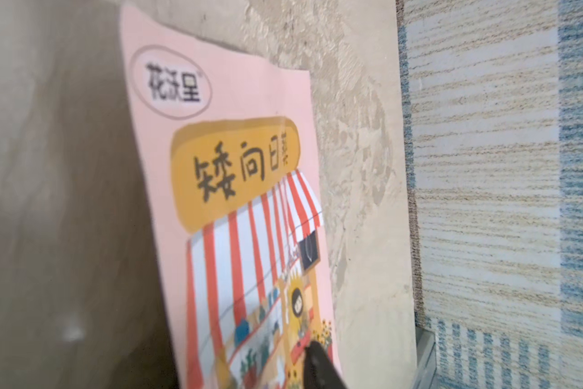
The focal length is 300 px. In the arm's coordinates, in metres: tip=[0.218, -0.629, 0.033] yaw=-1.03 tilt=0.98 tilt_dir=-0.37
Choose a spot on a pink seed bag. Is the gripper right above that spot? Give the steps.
Pink seed bag: pixel (238, 202)
Going straight down, the gripper lands at: (259, 356)
Gap right in the image ≈ -0.015 m
Gap up in the image ≈ 0.045 m
Image right, in the arm's axes = (cos(yaw), sin(yaw)) = (cos(-1.03), sin(-1.03)) = (0.515, -0.857)
Image up, in the arm's axes = (-sin(yaw), cos(yaw)) = (0.857, 0.515)
Move = gap right * image right + gap up * image up = -0.015 * (0.515, -0.857) + 0.045 * (0.857, 0.515) = (0.031, 0.036) m
New position = tip + move = (0.218, -0.629) + (0.031, 0.036) = (0.249, -0.593) m
Distance to move = sqrt(0.031^2 + 0.036^2) = 0.048 m
Lined up (within 0.02 m)? 0.048 >= 0.02, so no
